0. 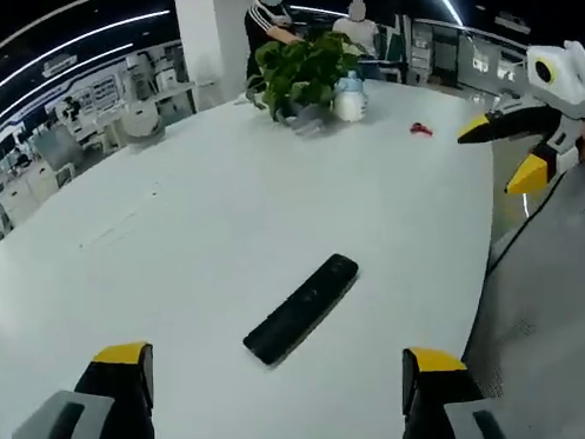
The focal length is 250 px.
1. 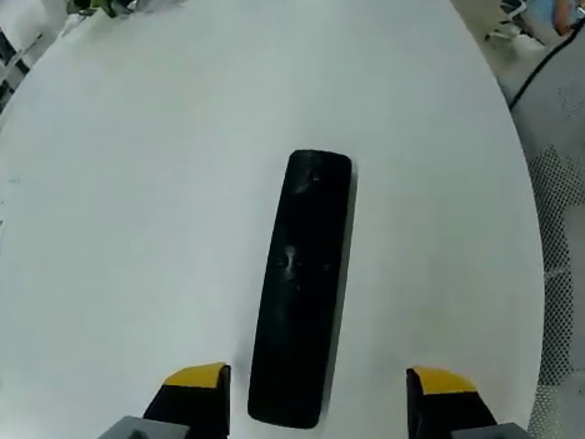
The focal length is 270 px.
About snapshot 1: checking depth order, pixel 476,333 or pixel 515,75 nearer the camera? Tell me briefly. Pixel 476,333, I think.
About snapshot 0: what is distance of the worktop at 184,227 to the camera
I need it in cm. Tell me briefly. 38.5 cm from the camera.
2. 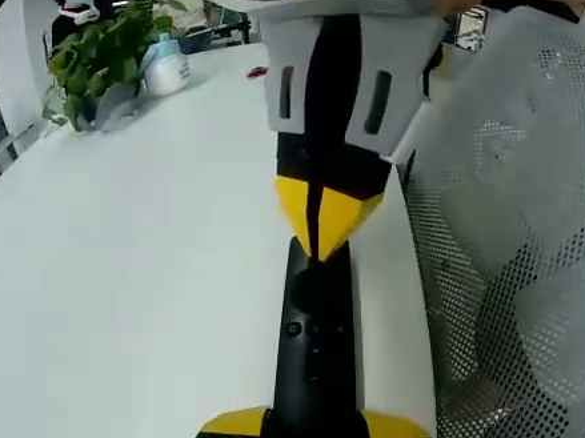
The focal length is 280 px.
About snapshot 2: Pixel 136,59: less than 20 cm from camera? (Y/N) N
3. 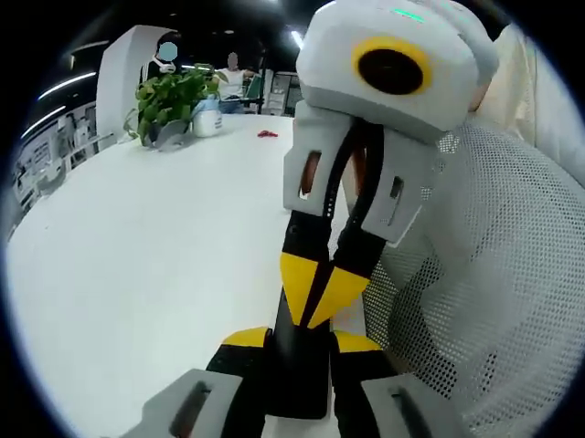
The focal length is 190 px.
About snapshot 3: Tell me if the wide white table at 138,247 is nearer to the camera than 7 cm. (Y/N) N
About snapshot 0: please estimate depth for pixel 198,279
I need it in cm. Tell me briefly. I'd say 30.0 cm.
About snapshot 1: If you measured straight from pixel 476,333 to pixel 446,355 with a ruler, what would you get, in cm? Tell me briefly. The distance is about 2.5 cm.
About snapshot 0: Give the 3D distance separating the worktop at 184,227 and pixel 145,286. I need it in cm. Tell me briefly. It comes to 12.4 cm.
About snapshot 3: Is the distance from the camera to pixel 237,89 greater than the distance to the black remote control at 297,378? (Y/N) Y
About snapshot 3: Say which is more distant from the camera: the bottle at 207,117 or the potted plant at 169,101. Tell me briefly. The bottle.
